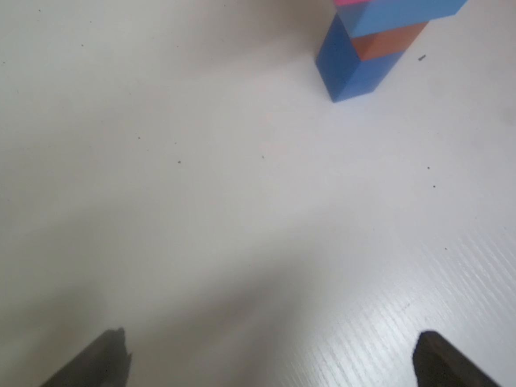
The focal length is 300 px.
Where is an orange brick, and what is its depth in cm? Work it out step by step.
Pixel: (385, 42)
Edges: (356, 50), (417, 35)
Span in the image = sqrt((417 - 356)^2 + (50 - 35)^2) = 63 px
Actual span: about 3.3 cm
Distance from the camera = focal length * actual span / span in the image = 300 * 3.3 / 63 = 15.7 cm
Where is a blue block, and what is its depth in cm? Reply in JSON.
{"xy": [371, 17], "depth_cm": 12.5}
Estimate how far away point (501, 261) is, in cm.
17.2
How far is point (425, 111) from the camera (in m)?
0.193
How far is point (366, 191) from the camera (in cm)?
16.9
